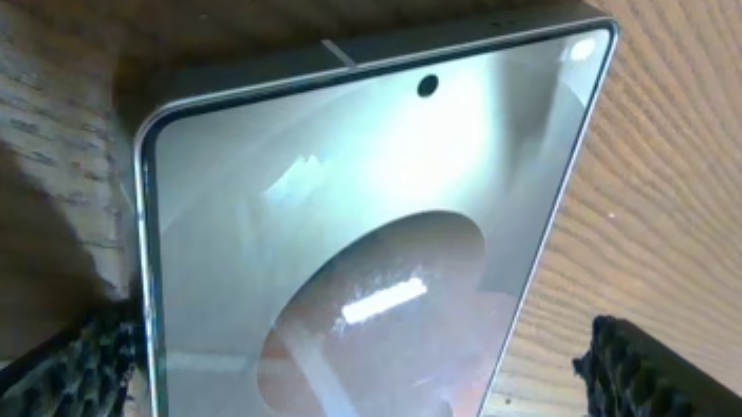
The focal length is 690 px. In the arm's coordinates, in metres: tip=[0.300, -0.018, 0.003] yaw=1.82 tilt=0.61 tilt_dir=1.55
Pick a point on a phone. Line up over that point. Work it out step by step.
Phone: at (350, 163)
Where the gripper would land: (311, 299)
Gap right in the image: about 0.007 m
Gap up in the image: about 0.023 m
Image right, in the arm's axes = (cos(yaw), sin(yaw)) = (cos(1.82), sin(1.82)) = (-0.247, 0.969)
Image up, in the arm's axes = (-sin(yaw), cos(yaw)) = (-0.969, -0.247)
Move = gap right * image right + gap up * image up = 0.007 * (-0.247, 0.969) + 0.023 * (-0.969, -0.247) = (-0.024, 0.001) m
Target = tip + move = (0.300, -0.018) + (-0.024, 0.001) = (0.276, -0.017) m
Length of the move = sqrt((-0.024)^2 + 0.001^2) = 0.024 m
Lined up before moving (within 0.02 m)? 0.024 >= 0.02, so no
